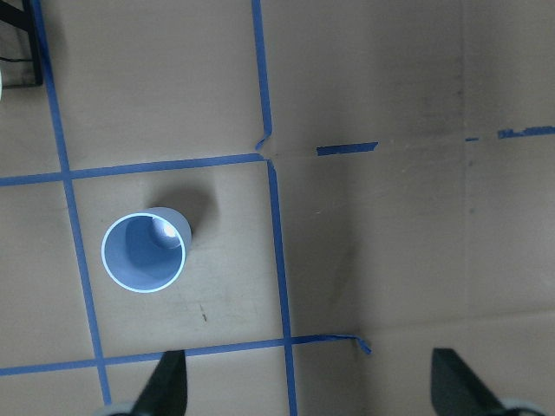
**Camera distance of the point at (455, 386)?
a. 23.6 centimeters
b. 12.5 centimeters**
b.

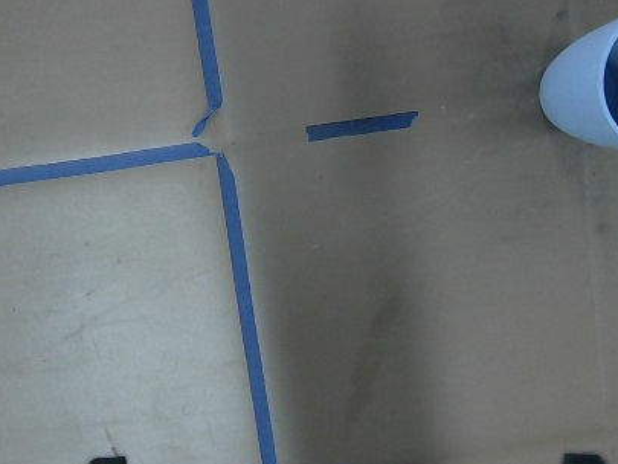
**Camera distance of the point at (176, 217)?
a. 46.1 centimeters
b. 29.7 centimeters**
a.

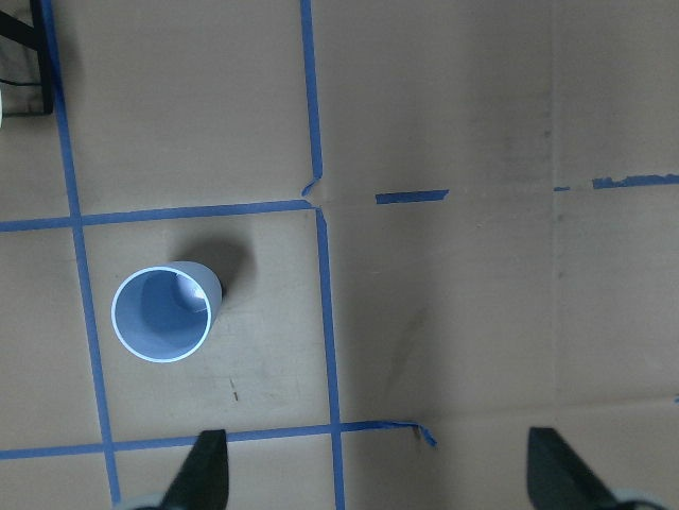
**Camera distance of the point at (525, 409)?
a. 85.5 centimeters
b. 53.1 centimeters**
b.

